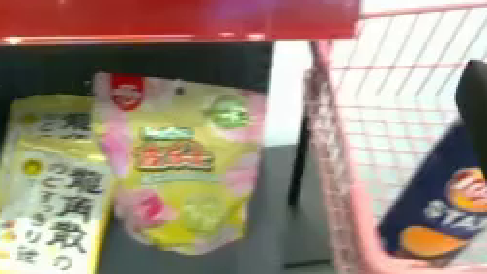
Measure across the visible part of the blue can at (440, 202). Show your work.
Actual size ≈ 6.2 cm
Opposite edges: (414, 176), (474, 236)
Size in pixels = √((474 − 414)² + (236 − 176)²) = 85 px
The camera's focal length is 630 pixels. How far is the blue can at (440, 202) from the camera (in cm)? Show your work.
Distance = focal length × actual size ÷ size in pixels = 630 × 6.2 ÷ 85 = 46.0 cm
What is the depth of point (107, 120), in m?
0.635
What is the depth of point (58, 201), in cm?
72.6
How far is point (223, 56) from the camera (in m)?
0.810
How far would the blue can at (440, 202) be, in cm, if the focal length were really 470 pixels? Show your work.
Distance = focal length × actual size ÷ size in pixels = 470 × 6.2 ÷ 85 = 34.3 cm
